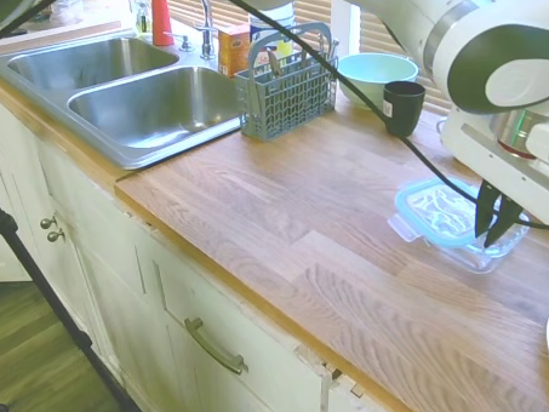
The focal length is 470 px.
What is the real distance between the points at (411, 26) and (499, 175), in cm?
20.6
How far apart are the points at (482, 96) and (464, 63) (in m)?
0.03
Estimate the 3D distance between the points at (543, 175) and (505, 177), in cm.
4.6
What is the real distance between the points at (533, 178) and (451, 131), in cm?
11.5
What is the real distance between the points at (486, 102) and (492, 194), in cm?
20.7
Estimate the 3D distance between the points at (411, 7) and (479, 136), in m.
0.18
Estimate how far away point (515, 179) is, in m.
0.51
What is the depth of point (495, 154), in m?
0.53
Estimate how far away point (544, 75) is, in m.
0.38
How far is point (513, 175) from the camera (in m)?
0.51
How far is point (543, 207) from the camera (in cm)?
49.0
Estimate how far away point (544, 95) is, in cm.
39.0
